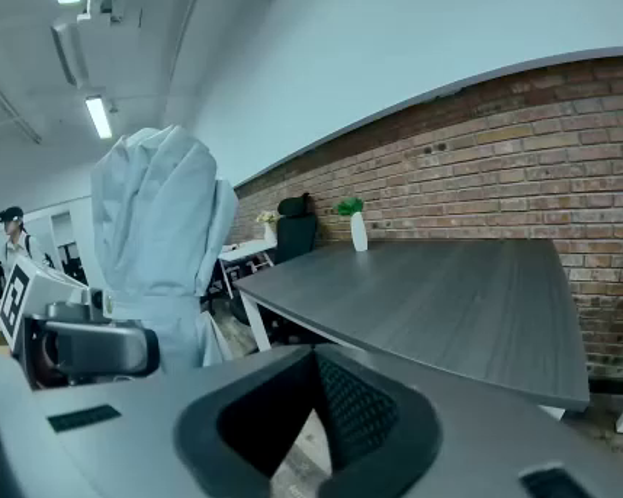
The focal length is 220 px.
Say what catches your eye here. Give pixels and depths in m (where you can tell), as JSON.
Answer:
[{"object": "table", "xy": [459, 294], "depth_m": 0.508}, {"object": "umbrella", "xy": [156, 235]}]

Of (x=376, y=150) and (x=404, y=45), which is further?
(x=376, y=150)

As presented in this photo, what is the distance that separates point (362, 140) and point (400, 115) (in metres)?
0.27

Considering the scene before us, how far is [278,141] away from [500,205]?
1.51 m

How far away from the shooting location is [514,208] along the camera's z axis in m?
0.70

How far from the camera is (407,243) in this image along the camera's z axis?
1080 millimetres

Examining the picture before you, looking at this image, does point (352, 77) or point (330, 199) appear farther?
point (330, 199)

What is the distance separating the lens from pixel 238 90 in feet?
6.05

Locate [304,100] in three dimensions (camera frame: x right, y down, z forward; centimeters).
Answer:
(-5.1, -97.4, 126.6)

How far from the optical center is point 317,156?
4.914ft

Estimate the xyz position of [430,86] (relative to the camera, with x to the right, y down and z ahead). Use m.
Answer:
(0.494, -0.671, 0.705)

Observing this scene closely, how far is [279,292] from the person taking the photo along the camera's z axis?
32.55 inches

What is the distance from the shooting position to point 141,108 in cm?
264.9

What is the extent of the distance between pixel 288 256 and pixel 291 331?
1.856ft

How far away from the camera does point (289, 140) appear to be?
4.861 feet

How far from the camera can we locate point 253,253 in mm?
1918

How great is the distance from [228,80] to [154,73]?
51.78 inches

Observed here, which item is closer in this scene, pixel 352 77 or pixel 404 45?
pixel 404 45
